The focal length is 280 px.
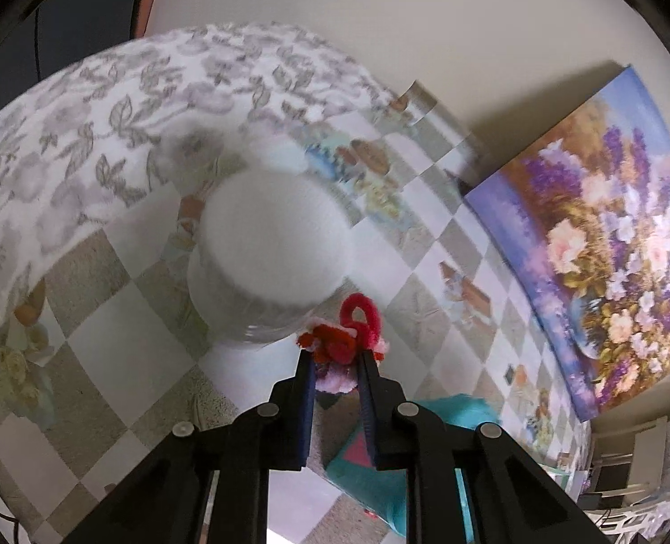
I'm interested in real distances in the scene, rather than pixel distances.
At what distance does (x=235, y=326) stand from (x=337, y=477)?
117mm

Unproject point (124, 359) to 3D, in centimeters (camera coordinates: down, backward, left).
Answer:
(4.9, -11.8, 12.2)

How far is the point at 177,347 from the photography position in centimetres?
13.7

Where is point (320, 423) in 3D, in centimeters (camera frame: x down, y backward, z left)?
(9.9, -15.9, 0.9)

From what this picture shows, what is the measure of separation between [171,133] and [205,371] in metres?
0.194

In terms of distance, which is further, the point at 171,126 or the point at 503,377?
the point at 503,377

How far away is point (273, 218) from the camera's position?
0.080 metres

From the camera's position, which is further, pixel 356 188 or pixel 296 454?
pixel 356 188

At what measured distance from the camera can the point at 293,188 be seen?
8.8 cm

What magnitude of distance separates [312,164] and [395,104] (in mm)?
234

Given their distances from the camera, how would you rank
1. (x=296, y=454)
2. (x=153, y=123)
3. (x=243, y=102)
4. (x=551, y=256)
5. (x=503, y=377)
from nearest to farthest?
(x=296, y=454)
(x=153, y=123)
(x=243, y=102)
(x=503, y=377)
(x=551, y=256)

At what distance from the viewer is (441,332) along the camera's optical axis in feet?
0.775

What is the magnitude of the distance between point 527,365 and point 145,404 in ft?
1.378

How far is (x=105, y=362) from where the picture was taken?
0.365ft

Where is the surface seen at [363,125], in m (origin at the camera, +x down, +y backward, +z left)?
(-0.181, -0.303, -0.035)

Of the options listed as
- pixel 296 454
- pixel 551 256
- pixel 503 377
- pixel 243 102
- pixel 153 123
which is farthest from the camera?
pixel 551 256

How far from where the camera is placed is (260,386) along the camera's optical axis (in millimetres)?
152

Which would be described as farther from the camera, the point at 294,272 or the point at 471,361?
the point at 471,361

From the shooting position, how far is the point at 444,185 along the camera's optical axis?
0.338m

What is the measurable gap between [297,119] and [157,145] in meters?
0.145

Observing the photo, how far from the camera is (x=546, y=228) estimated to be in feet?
0.978

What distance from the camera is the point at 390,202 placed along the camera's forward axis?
267 mm

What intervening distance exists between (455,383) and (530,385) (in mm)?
179
